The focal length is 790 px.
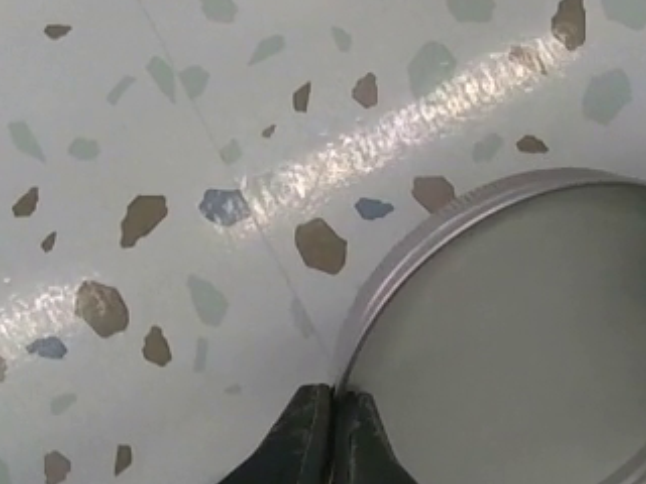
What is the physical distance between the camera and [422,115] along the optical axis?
0.835 feet

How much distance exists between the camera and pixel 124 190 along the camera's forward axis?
252 millimetres

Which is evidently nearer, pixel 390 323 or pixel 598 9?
pixel 390 323

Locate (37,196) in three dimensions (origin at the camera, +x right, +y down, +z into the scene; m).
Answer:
(-0.088, -0.014, 0.251)

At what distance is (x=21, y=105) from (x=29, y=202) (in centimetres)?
3.0

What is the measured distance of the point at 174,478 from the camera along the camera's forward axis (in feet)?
0.813

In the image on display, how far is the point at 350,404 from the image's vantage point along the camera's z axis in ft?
0.427

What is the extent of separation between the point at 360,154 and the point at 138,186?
0.231ft

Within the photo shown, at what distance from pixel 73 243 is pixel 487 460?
0.499ft

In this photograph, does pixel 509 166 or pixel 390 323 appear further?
pixel 509 166

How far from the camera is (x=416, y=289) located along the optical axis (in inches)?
5.42

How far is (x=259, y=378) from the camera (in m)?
0.250

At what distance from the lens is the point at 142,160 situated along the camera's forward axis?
252mm

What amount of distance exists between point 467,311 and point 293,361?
117 millimetres

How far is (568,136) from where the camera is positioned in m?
0.255

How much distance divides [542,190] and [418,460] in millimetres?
59

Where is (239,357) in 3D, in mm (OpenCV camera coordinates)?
(-26, 37, 250)

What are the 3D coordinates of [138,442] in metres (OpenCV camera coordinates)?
(-0.058, 0.063, 0.248)

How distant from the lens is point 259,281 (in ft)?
0.824

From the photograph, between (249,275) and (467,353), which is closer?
(467,353)

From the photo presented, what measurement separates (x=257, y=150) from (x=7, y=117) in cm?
7.8
